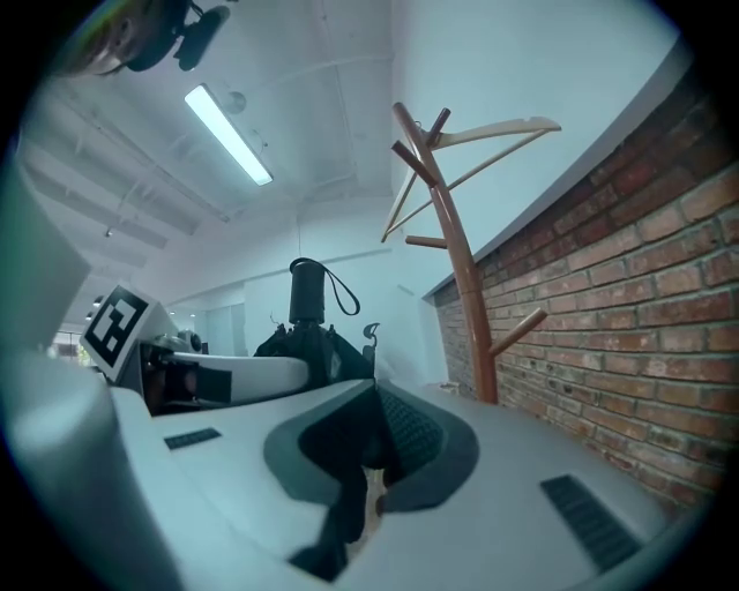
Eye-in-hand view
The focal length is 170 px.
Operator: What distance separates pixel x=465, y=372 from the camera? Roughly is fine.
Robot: Its depth is about 1.3m.
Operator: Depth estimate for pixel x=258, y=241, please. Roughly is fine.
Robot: Maybe 2.4m.
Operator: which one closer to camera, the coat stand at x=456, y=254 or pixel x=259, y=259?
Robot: The coat stand at x=456, y=254 is the nearer one.
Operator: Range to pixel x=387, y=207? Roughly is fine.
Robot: About 2.3m.
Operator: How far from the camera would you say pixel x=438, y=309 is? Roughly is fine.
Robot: 1.8m.
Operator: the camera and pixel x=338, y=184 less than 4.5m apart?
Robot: yes
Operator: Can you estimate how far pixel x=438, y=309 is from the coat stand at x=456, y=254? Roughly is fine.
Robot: That's roughly 1.7m.
